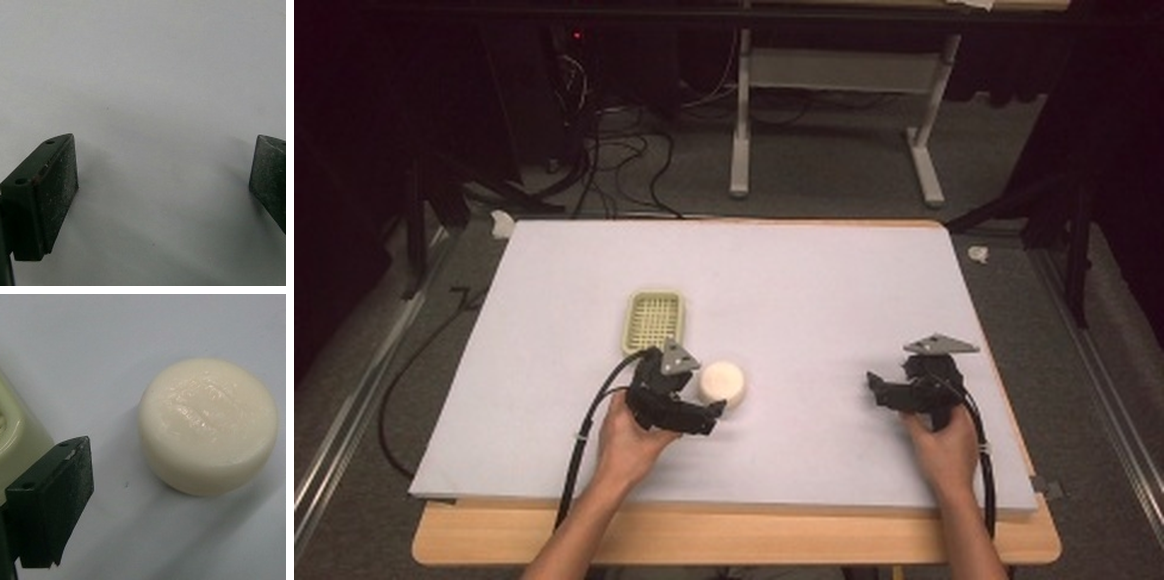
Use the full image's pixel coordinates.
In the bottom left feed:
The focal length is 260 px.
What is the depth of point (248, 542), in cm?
12.3
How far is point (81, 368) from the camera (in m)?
0.173
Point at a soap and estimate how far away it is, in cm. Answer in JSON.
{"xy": [209, 424], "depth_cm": 11.2}
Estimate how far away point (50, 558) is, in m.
0.065
